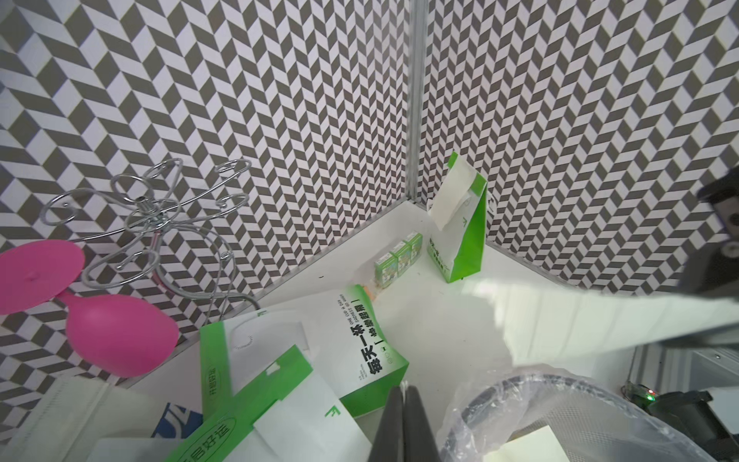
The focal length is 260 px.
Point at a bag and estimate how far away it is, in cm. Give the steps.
Location: (458, 212)
Endpoints: (456, 280), (458, 155)
Size in the image = √((458 - 456)² + (280 - 155)²) = 125 px
Actual size ≈ 27.5 cm
Depth = focal length × actual size / size in the image = 260 × 27.5 / 125 = 57.2 cm
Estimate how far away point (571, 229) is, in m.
0.617
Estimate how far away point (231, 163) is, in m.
0.467
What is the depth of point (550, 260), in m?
0.689
